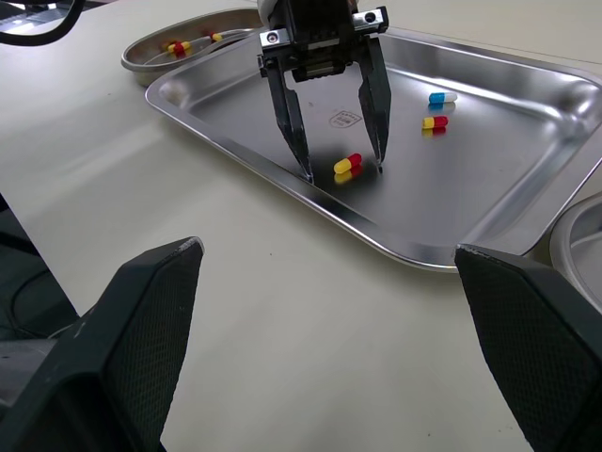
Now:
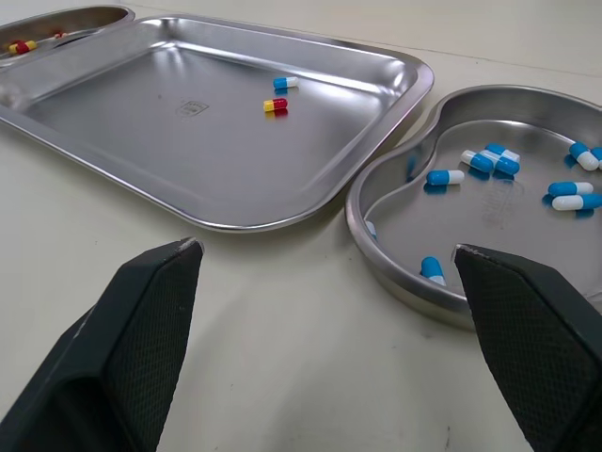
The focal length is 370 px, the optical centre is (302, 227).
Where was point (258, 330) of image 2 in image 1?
[446, 376]
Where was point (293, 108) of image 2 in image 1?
[453, 127]
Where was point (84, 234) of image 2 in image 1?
[257, 243]
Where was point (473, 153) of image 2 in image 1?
out of view
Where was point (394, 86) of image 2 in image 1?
[578, 111]
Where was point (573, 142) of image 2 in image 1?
out of view
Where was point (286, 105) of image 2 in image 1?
[446, 124]
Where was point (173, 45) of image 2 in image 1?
hidden
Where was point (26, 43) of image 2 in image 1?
[182, 44]
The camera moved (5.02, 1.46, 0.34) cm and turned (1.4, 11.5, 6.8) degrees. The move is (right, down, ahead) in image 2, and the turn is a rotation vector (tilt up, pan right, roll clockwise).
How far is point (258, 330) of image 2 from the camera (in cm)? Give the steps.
Same point in image 1: (446, 376)
Lens distortion: small
Without the rotation = (446, 376) rotated by (-1.4, -11.5, -6.8) degrees = (383, 364)
Disparity in x = 383 - 258 = 125 px
Pixels from centre = 383 - 302 = 81 px
Depth = (focal length * move right - pixels from centre * move ahead) / disparity = (370 * 5.02 - 81 * 0.34) / 125 = (1857.4 - 27.54) / 125 = 1829.86 / 125 = 14.6 cm
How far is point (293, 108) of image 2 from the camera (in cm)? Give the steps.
Same point in image 1: (453, 127)
Lens distortion: small
Without the rotation = (453, 127) rotated by (-1.4, -11.5, -6.8) degrees = (360, 130)
Disparity in x = 360 - 293 = 67 px
Pixels from centre = 360 - 302 = 58 px
Depth = (focal length * move right - pixels from centre * move ahead) / disparity = (370 * 5.02 - 58 * 0.34) / 67 = (1857.4 - 19.72) / 67 = 1837.68 / 67 = 27.4 cm
